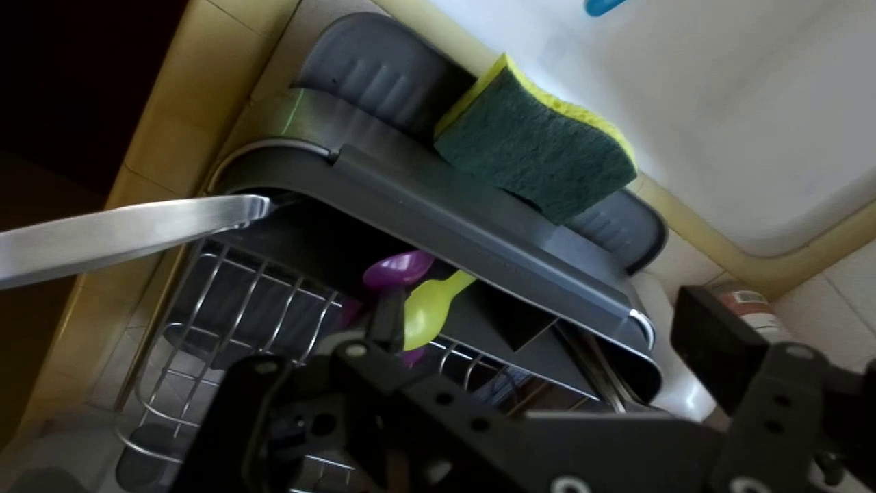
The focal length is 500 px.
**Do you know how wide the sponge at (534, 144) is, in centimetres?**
about 6.9 centimetres

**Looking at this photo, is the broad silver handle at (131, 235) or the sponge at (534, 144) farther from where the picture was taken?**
the sponge

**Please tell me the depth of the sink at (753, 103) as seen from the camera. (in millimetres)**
about 559 millimetres

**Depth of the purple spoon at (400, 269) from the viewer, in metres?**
about 0.253 metres

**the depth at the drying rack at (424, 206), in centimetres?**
about 27.6 centimetres

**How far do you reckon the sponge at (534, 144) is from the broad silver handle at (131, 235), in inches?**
about 8.7 inches

